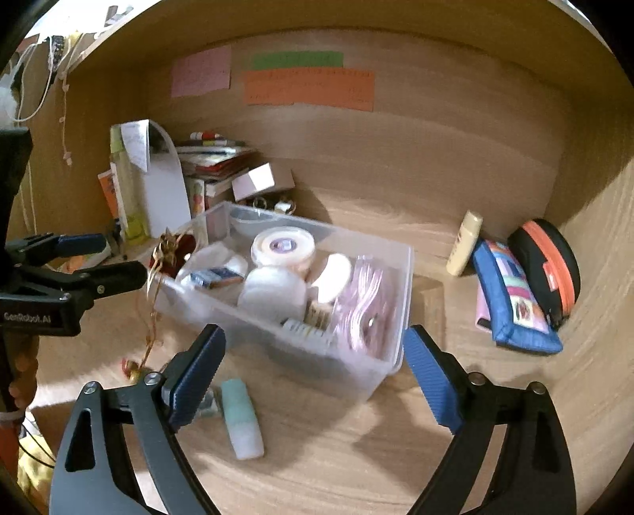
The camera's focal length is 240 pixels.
The round tub at (x=283, y=248) and the pink packet at (x=367, y=305): which of them is farther from the lens?

the round tub

closer one? the cream bottle at (x=466, y=242) / the surface at (x=320, y=409)

the surface at (x=320, y=409)

please estimate depth for the surface at (x=501, y=253)

approximately 26.6 cm

Find the distance between the surface at (x=363, y=316) and the camera.

approximately 18.2 cm

